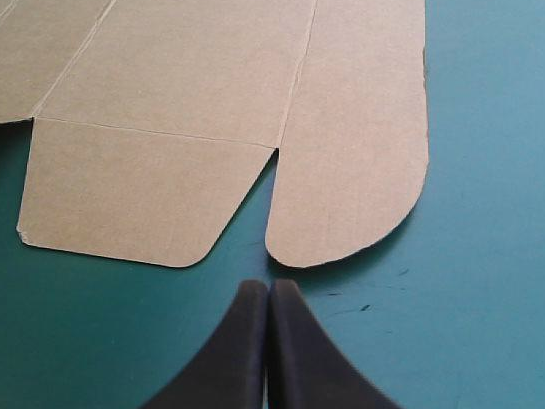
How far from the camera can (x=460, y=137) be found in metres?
0.333

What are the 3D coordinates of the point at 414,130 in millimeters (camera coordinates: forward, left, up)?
(336, -96, 50)

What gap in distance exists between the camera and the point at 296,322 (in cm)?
9.7

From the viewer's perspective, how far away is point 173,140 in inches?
13.02

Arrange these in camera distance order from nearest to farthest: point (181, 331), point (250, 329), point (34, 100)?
point (250, 329) < point (181, 331) < point (34, 100)

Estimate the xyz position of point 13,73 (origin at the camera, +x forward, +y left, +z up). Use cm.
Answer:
(37.1, 19.7, 10.0)

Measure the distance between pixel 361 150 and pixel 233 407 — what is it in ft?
0.890

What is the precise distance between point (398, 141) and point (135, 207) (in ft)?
0.577

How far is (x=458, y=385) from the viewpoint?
0.790ft

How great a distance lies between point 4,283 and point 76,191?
0.067 meters

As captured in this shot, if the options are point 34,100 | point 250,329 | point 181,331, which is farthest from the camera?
point 34,100

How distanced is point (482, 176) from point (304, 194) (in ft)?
0.371

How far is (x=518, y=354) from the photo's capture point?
250 millimetres

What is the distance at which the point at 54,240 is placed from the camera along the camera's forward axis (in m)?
0.285

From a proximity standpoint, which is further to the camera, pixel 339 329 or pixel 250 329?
pixel 339 329

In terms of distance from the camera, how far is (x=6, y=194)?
30.5 centimetres

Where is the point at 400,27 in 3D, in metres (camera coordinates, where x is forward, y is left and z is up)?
(0.403, -0.104, 0.145)

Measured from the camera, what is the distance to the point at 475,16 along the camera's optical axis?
410mm

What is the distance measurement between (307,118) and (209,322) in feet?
0.519

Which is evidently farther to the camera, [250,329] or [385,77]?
[385,77]

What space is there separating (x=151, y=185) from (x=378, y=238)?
0.142m

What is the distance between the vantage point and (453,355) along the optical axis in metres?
0.249

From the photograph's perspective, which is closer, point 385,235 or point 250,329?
point 250,329
